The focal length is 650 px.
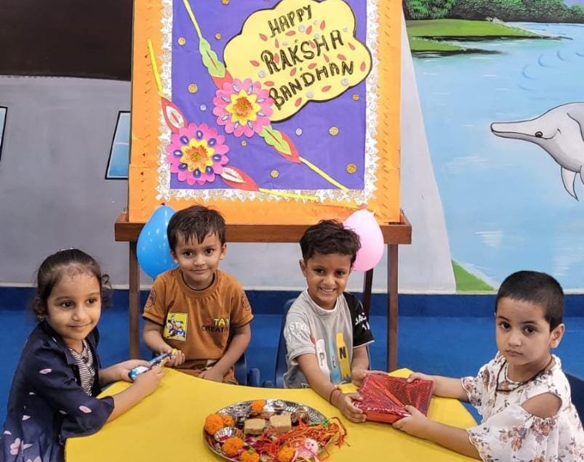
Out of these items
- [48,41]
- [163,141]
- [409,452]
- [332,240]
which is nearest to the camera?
[409,452]

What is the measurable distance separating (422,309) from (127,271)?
5.60 ft

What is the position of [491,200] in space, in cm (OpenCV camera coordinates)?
(111, -17, 363)

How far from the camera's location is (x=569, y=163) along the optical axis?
3.62 m

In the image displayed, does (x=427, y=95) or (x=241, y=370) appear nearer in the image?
(x=241, y=370)

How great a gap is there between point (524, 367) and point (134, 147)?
62.2 inches

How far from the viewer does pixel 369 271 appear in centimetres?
268

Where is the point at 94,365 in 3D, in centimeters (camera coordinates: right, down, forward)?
(-50, 34, 166)

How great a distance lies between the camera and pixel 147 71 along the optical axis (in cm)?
240

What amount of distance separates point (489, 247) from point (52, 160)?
2.49 m

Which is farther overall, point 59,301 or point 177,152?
point 177,152

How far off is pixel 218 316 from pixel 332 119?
852mm

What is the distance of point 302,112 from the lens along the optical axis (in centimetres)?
242

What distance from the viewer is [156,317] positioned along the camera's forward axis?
2100 mm

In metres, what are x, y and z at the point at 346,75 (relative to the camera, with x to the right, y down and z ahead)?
(0.20, -0.58, 2.42)

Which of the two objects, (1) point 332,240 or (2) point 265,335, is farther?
(2) point 265,335

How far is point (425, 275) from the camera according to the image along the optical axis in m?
3.74

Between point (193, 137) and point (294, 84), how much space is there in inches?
16.7

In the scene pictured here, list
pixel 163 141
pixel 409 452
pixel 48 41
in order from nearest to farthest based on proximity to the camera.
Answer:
pixel 409 452
pixel 163 141
pixel 48 41

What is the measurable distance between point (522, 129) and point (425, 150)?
541 mm

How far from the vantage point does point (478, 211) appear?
3.64m

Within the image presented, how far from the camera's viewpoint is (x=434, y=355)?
326 cm

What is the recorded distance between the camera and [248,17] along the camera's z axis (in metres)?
2.42
